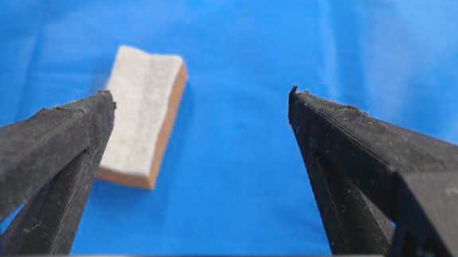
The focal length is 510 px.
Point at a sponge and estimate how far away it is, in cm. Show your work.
Pixel: (141, 115)
Edge pixels: (121, 183), (153, 54)
Span in pixels = √((153 − 121)² + (183 − 54)²) = 133 px
True span ≈ 10.4 cm
Distance from the camera = focal length × true span ÷ span in pixels = 510 × 10.4 ÷ 133 = 39.9 cm
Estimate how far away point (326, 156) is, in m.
0.132
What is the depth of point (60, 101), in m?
0.418
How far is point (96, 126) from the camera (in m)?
0.147
